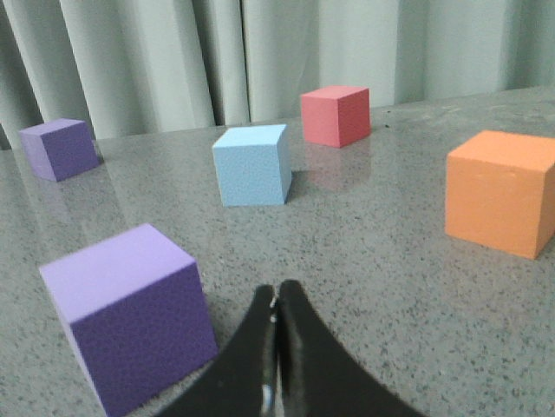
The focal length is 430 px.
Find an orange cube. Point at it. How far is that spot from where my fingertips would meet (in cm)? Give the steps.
Where the fingertips would meet: at (285, 315), depth ≈ 11.7 cm
Orange cube: at (503, 190), depth ≈ 27.1 cm
Ahead = object depth - fingertip depth = 27.1 - 11.7 = 15.4 cm
Right of the fingertips ≈ 14.1 cm
Down from the fingertips ≈ -3.7 cm
Distance = sqrt(ahead^2 + right^2 + down^2) = sqrt(15.4^2 + 14.1^2 + (-3.7)^2) = 21.2 cm
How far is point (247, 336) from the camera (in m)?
0.085
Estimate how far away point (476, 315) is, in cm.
23.6
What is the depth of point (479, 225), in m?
0.292
